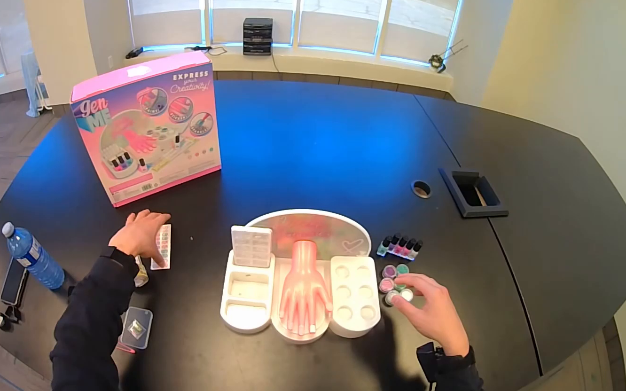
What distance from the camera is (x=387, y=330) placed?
0.520 meters

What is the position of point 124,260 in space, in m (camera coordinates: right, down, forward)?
(-0.298, 0.110, 0.385)

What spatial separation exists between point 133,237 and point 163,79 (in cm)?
31.1

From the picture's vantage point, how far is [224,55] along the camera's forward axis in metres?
2.258

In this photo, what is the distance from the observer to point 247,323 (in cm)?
46.6

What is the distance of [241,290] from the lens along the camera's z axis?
524 mm

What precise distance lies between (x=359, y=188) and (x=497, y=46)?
225.3 centimetres

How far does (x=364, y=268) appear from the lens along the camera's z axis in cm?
55.6

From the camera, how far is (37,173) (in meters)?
0.628

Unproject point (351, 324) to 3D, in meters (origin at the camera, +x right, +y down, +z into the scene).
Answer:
(0.072, 0.228, 0.473)

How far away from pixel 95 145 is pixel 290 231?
0.452 m

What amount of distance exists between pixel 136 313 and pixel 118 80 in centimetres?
45.5

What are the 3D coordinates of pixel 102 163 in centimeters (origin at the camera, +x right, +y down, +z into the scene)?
(-45.3, -6.2, 50.5)

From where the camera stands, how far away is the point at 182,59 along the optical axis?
0.505 meters

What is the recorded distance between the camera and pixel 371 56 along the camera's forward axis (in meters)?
2.683

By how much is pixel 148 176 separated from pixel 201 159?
5.54 inches

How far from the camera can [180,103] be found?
53.8cm

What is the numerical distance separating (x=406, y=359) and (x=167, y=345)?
1.479ft
